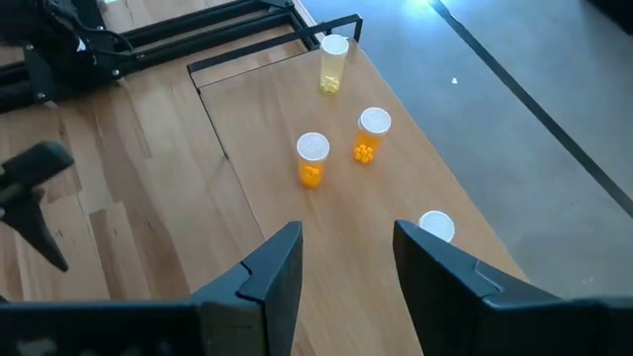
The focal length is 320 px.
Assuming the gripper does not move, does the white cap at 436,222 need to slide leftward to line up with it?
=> yes
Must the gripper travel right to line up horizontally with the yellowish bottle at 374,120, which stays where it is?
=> yes
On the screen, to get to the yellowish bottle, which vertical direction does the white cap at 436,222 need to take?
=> up
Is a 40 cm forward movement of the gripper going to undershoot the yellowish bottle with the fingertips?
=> no
